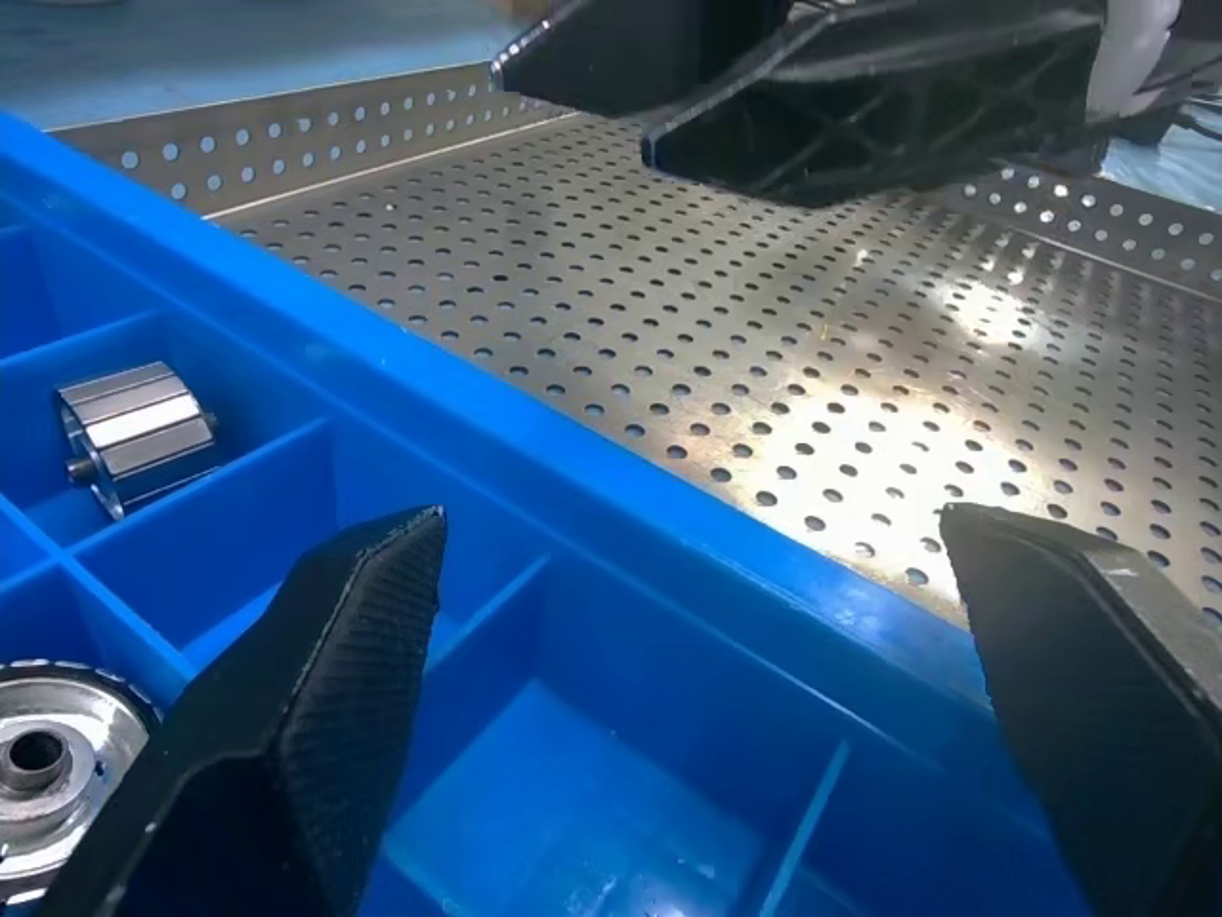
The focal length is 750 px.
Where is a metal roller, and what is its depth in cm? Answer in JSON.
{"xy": [142, 438], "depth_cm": 15.2}
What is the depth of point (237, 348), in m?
0.160
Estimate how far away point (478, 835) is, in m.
0.136
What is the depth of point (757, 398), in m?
0.260
